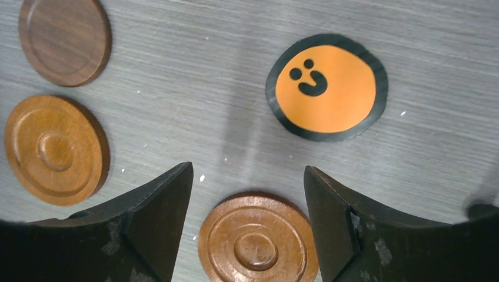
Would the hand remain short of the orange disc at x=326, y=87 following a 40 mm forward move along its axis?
Yes.
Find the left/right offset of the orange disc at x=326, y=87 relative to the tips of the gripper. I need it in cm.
Right by 6.1 cm.
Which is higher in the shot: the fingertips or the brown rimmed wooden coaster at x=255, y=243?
The fingertips.
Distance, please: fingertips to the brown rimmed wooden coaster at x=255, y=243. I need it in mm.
About 107 mm.
